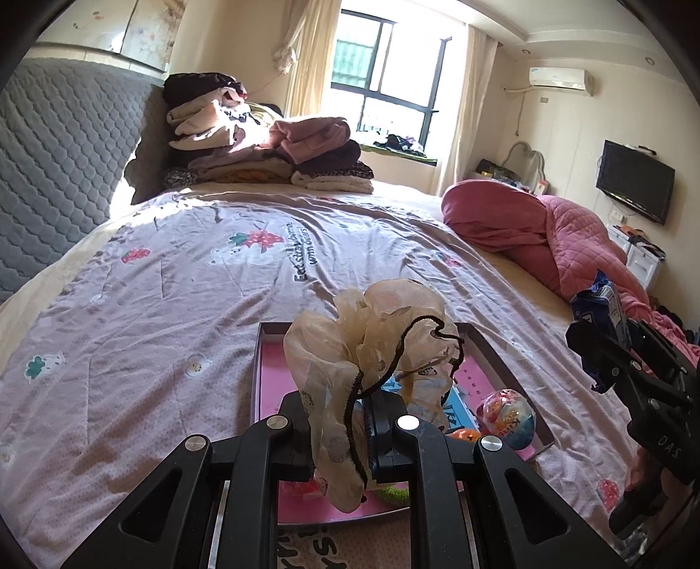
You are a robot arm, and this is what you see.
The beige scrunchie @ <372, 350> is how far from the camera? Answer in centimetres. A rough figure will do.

10 centimetres

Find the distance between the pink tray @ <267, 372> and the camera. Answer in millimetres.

280 millimetres

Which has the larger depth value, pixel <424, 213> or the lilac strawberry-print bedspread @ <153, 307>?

pixel <424, 213>

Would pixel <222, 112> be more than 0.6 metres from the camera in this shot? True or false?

true

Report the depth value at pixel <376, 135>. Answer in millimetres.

2668 millimetres

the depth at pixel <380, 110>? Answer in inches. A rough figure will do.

111 inches

